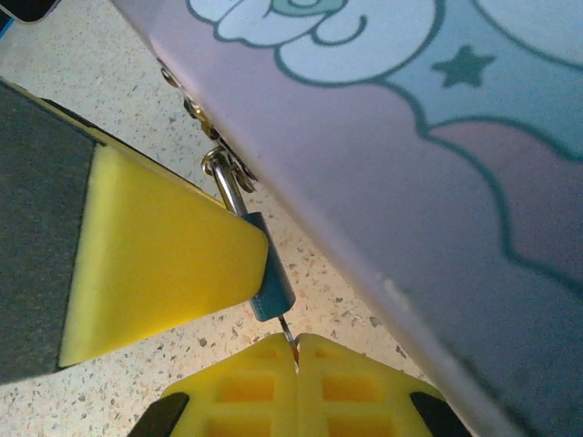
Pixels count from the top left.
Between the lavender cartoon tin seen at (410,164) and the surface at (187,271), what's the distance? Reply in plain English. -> Going straight from the lavender cartoon tin seen at (410,164) to the surface at (187,271) covers 4.2 centimeters.
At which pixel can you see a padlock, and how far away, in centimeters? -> (271,282), 8.2 centimeters
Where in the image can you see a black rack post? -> I can't tell, because I don't see any black rack post.
